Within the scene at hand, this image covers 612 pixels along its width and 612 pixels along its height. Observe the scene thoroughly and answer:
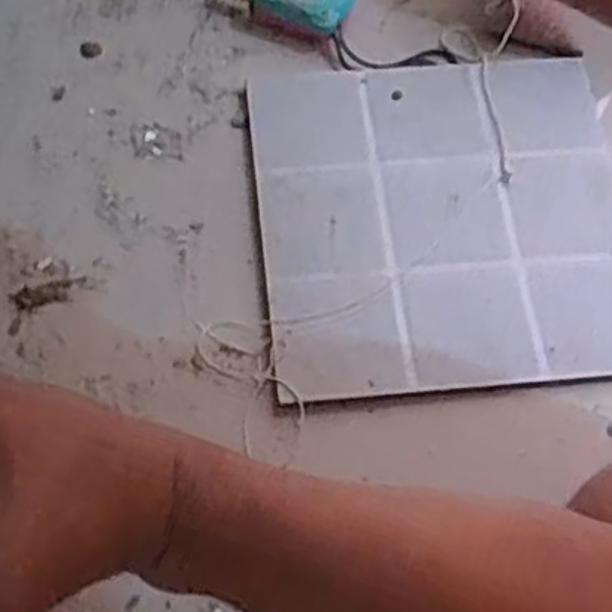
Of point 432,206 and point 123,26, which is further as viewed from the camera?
point 123,26

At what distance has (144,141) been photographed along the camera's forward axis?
63.1 cm

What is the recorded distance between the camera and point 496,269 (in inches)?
23.12

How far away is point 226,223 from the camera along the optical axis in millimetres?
604

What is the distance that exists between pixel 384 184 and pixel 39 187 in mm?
237

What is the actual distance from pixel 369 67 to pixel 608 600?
1.466ft

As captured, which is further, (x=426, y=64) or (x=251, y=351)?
(x=426, y=64)

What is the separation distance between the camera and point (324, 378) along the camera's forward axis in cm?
54.4

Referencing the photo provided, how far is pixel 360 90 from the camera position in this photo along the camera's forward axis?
64.6 centimetres

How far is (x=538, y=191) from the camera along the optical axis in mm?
614

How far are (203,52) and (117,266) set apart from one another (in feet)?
0.618

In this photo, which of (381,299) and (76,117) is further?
(76,117)

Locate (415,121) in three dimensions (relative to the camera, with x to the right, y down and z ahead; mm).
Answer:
(78, -131, 635)

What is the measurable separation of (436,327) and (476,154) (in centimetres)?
13.9

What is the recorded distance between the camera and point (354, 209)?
1.968 feet

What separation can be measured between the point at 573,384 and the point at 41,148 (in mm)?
393

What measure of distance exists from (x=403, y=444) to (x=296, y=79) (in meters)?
0.284

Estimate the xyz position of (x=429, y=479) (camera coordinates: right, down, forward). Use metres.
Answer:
(0.074, 0.105, 0.535)

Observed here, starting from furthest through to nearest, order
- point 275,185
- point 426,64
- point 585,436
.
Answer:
1. point 426,64
2. point 275,185
3. point 585,436

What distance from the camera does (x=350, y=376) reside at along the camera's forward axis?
0.546m

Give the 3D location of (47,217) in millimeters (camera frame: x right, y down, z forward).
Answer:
(-175, -60, 599)

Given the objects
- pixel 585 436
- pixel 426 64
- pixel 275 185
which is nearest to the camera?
pixel 585 436

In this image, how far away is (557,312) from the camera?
57.6 centimetres
